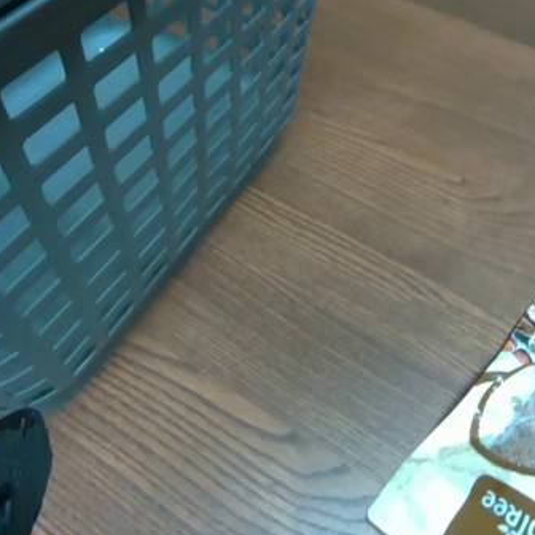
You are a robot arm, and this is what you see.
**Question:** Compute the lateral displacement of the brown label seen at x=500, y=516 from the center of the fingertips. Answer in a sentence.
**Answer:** Measured sideways from the fingers, the position of the brown label seen at x=500, y=516 is 4.2 in to the right.

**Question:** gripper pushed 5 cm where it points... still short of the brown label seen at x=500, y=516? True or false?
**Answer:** true

